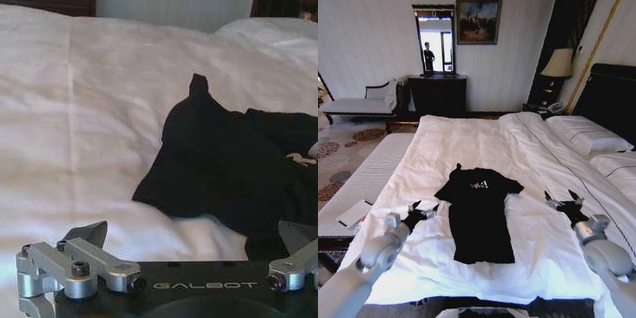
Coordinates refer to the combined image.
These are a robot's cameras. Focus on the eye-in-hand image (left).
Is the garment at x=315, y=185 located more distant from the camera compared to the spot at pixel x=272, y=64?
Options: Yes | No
No
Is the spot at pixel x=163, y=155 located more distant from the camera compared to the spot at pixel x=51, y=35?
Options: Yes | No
No
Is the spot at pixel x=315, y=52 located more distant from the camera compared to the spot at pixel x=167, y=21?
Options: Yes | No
No
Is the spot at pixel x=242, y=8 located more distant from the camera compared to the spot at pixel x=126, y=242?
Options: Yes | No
Yes
